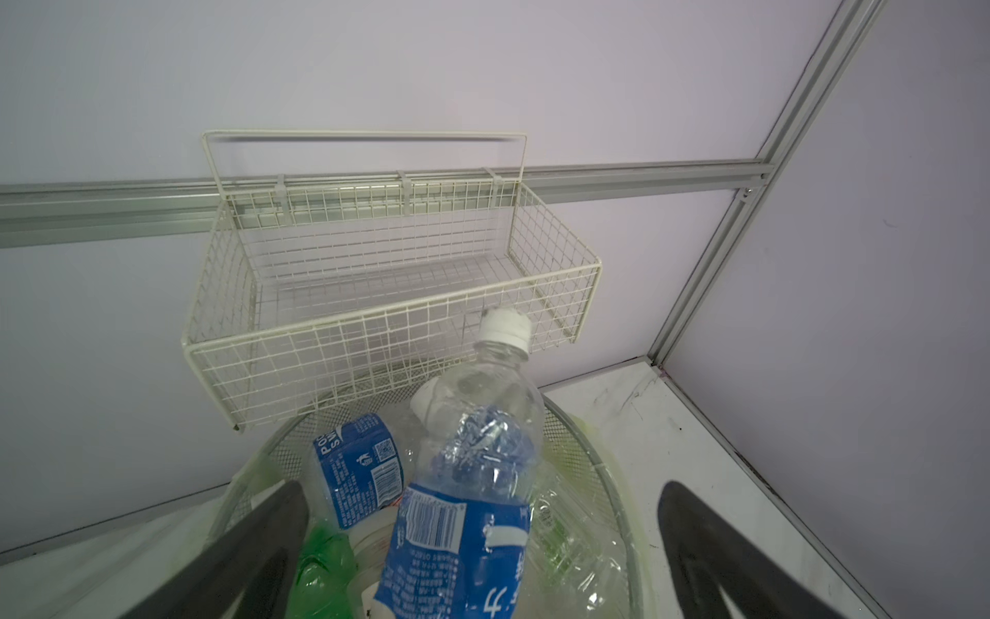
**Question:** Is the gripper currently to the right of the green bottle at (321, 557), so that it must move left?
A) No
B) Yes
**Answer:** B

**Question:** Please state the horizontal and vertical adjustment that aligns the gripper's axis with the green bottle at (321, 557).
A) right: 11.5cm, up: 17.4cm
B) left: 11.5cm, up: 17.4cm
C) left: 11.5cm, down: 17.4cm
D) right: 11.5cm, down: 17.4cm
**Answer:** C

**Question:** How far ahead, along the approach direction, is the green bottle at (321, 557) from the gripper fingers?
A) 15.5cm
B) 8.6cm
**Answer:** B

